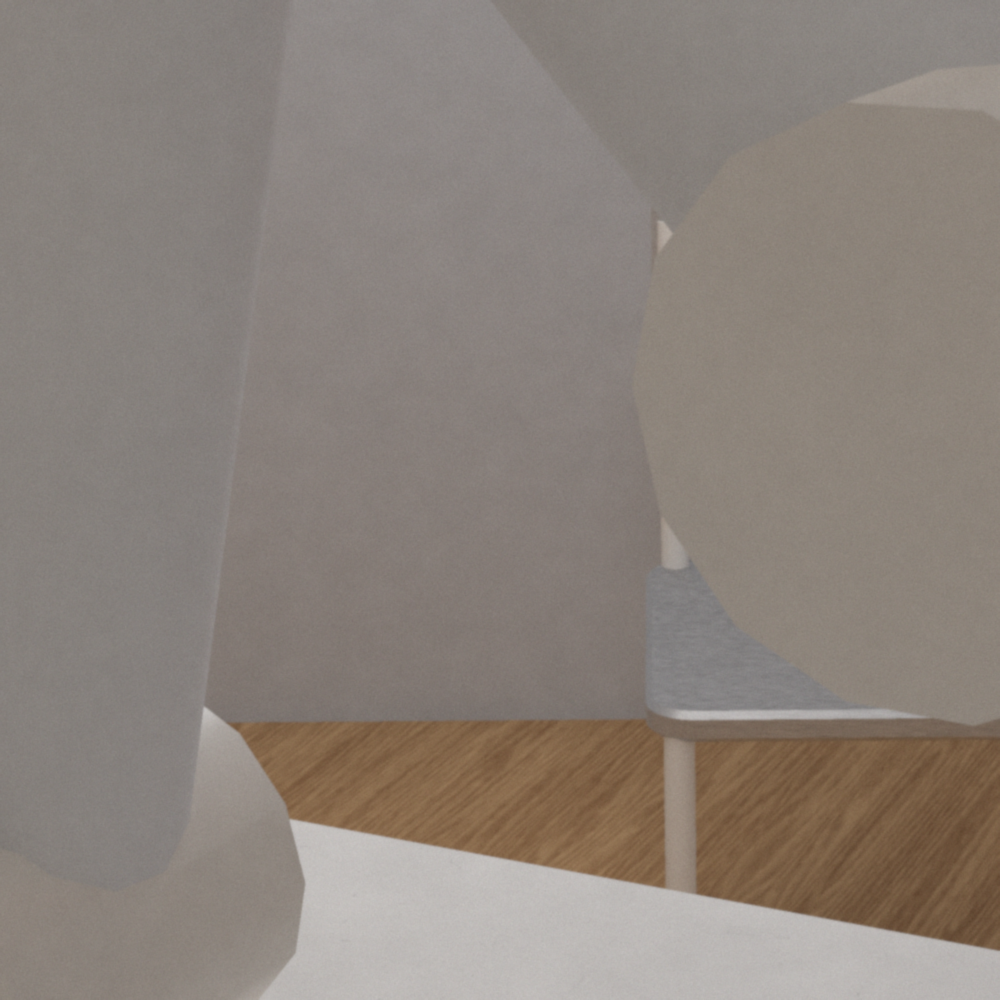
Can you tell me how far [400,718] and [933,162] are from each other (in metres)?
3.216

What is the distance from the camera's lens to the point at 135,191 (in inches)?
24.84

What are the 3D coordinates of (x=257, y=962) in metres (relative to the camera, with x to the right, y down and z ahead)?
(-0.068, 0.131, 0.771)

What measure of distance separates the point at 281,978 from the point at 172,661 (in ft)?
1.266

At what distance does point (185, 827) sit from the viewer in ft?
2.443

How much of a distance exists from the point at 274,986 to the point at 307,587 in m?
2.535

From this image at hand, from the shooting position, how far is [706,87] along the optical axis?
48.9 centimetres

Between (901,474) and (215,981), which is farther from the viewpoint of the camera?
(215,981)

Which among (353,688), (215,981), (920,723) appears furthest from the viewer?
(353,688)

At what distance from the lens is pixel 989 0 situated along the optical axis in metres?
0.483

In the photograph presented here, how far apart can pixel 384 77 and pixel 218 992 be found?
269.3 cm

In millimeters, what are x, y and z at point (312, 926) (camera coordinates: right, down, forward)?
(-75, 172, 1100)

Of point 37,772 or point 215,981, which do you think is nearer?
point 37,772

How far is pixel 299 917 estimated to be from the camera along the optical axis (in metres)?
0.783

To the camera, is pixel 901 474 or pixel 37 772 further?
pixel 37 772

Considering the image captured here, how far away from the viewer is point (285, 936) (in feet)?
2.559

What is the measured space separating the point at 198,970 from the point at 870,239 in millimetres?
369

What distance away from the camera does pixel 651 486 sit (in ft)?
11.527

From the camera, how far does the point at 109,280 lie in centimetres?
63.9

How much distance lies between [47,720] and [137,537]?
5.5cm

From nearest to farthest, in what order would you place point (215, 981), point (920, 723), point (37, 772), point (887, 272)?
point (887, 272), point (37, 772), point (215, 981), point (920, 723)

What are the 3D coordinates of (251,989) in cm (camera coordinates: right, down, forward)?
(-7.1, 14.0, 78.1)

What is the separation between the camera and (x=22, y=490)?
66.1 centimetres
